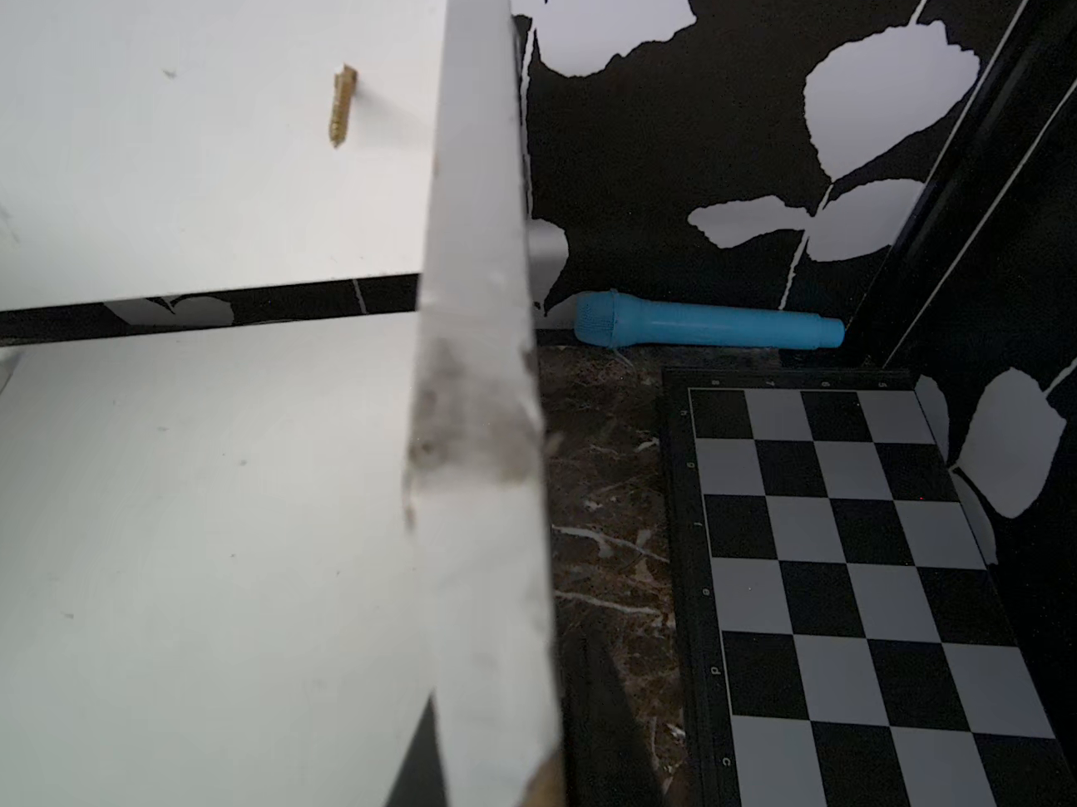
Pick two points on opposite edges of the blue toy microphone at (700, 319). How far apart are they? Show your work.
Real span ≈ 22.8 cm
Endpoints: (575, 318), (841, 322)
Apparent span = √((841 − 575)² + (322 − 318)²) = 266 px
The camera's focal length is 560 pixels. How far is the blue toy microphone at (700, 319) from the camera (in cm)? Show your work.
Distance = focal length × real span / apparent span = 560 × 22.8 / 266 = 48.0 cm
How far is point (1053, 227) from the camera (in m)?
0.318
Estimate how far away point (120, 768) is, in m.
0.136
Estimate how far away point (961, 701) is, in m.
0.294
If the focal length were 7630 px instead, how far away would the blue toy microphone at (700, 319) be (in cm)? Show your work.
Distance = focal length × real span / apparent span = 7630 × 22.8 / 266 = 654.0 cm
